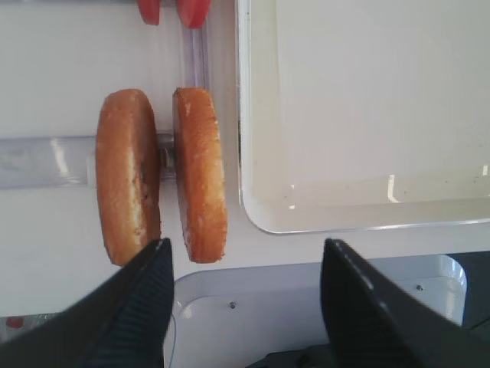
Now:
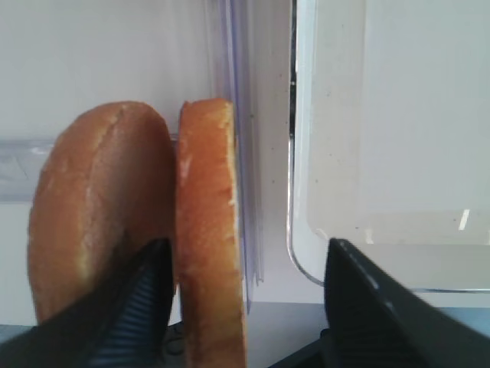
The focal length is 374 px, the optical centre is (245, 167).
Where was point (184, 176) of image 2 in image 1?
[185, 116]
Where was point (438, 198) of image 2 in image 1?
[335, 172]
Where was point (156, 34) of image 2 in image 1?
[146, 62]
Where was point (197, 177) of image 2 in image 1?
[193, 116]
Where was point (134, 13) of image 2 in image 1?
[131, 48]
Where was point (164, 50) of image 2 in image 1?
[151, 72]
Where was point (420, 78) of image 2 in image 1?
[314, 91]
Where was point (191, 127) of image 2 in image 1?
[185, 96]
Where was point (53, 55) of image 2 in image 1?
[70, 75]
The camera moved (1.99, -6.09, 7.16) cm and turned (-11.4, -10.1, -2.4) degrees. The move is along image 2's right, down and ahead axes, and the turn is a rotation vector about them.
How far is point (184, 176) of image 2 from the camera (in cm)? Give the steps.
Same point in image 1: (185, 116)
Lens distortion: small
Without the rotation = (185, 116) rotated by (11.4, 10.1, 2.4) degrees = (254, 37)
Parallax in y = 37 − 176 = -139 px
Pixels from centre = 37 − 167 = -130 px
Depth = (focal length × move down − pixels from centre × move ahead) ÷ parallax = (374 × (-6.09) − (-130) × 7.16) ÷ (-139) = (-2277.66 − (-930.8)) ÷ (-139) = -1346.86 ÷ (-139) = 9.7 cm
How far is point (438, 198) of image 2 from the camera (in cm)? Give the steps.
Same point in image 1: (335, 172)
Lens distortion: small
Without the rotation = (335, 172) rotated by (11.4, 10.1, 2.4) degrees = (412, 100)
Parallax in y = 100 − 198 = -98 px
Pixels from centre = 100 − 167 = -67 px
Depth = (focal length × move down − pixels from centre × move ahead) ÷ parallax = (374 × (-6.09) − (-67) × 7.16) ÷ (-98) = (-2277.66 − (-479.72)) ÷ (-98) = -1797.94 ÷ (-98) = 18.3 cm
